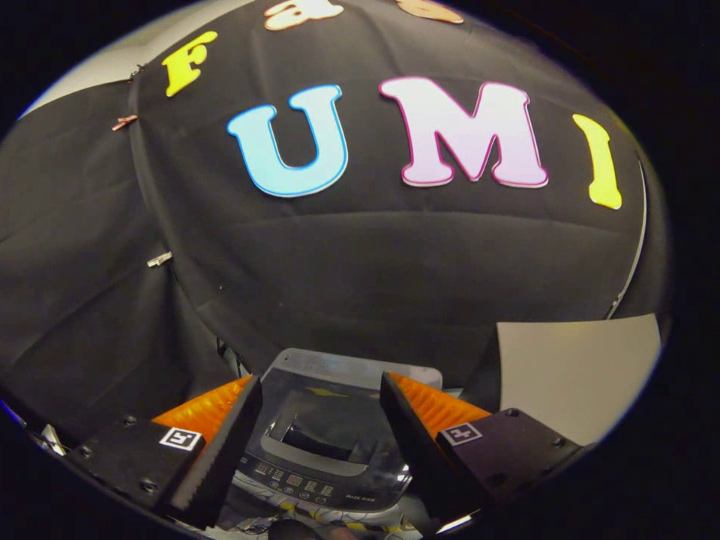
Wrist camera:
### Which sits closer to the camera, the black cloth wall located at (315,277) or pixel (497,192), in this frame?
Between the black cloth wall located at (315,277) and pixel (497,192), the one that comes first in depth is pixel (497,192).

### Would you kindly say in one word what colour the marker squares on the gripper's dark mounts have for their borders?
White

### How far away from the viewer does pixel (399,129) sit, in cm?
The picture puts pixel (399,129) at a depth of 44.7 cm.

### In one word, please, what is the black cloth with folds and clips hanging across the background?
Curtain

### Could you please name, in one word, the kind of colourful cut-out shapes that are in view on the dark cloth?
Letters

